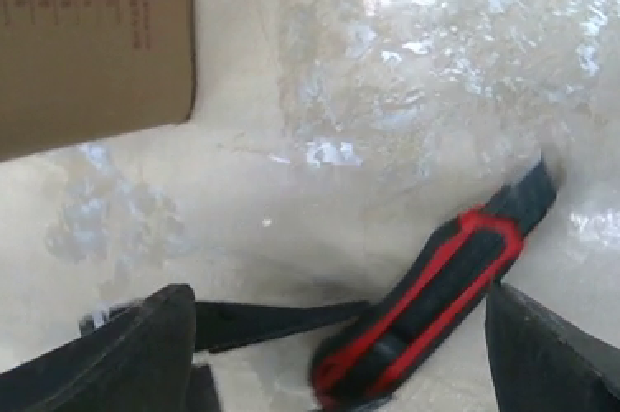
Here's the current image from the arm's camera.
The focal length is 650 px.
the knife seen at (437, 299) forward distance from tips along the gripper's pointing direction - 64mm.
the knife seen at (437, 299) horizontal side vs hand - Right.
